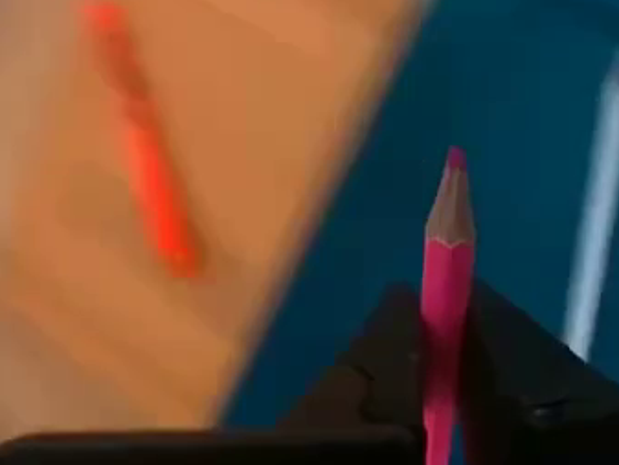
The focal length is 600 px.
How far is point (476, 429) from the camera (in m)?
0.073
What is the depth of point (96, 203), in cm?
28.6
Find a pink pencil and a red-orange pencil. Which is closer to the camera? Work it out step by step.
Pink pencil: at (447, 276), depth ≈ 8.4 cm
Red-orange pencil: at (162, 199), depth ≈ 27.3 cm
Comparison: 8.4 < 27.3
Closer: pink pencil
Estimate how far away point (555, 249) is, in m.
0.222
